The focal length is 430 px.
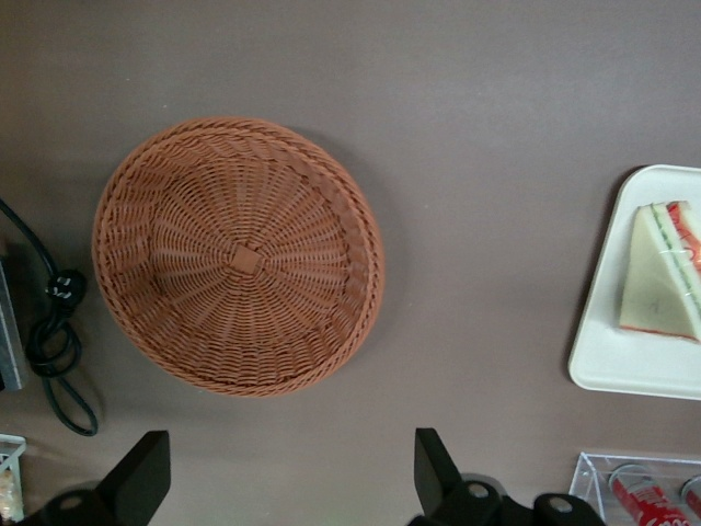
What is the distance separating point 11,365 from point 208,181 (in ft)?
0.897

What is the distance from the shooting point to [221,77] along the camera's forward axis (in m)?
0.418

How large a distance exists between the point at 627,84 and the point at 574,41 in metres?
0.069

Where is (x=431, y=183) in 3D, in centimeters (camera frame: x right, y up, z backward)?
(8.1, 8.9, -44.7)

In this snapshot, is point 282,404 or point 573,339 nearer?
point 573,339

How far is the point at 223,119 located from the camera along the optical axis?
37.7 cm

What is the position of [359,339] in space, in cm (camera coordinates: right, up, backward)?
(0.7, -7.4, -44.2)

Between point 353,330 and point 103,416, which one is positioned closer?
point 353,330

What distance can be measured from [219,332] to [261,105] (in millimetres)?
254

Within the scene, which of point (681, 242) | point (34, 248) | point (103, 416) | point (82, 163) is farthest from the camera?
point (103, 416)

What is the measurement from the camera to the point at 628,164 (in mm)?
435

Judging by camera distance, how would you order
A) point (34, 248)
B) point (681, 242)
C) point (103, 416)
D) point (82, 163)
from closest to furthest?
point (681, 242) → point (82, 163) → point (34, 248) → point (103, 416)

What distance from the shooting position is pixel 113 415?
0.550 meters

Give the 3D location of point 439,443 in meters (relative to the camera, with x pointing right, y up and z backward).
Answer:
(0.027, -0.054, -0.132)

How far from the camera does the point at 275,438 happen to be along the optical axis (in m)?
0.555

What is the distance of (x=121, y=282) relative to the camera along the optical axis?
0.441 m

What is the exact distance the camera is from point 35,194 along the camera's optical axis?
0.461m

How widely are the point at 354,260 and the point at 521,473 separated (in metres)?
0.379

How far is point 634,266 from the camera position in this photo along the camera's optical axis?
44.9 cm

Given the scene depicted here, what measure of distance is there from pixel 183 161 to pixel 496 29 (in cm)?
32.8

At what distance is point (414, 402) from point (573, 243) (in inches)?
10.42

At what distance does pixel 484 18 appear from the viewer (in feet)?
1.304

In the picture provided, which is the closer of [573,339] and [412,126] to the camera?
[412,126]
